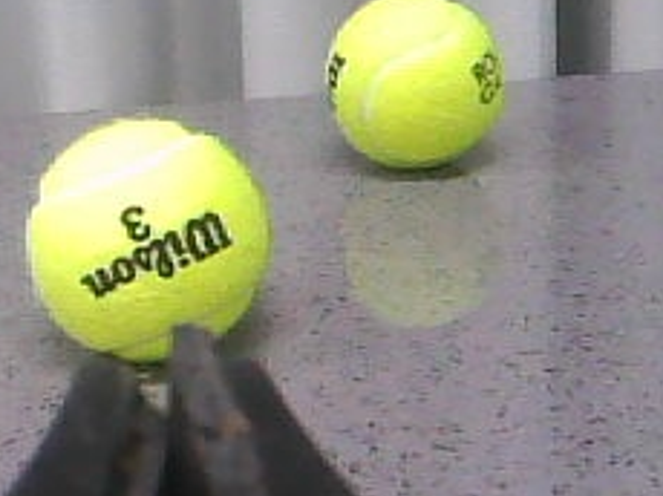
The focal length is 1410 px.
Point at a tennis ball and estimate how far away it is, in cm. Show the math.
Position in the image: (148, 237)
Opposite edges: (37, 203), (261, 278)
Size in the image = √((261 − 37)² + (278 − 203)²) = 236 px
Real size ≈ 6.5 cm
Depth = focal length × real size ÷ size in the image = 1410 × 6.5 ÷ 236 = 38.8 cm
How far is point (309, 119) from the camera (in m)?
0.633
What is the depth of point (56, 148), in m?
0.620
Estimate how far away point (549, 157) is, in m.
0.554
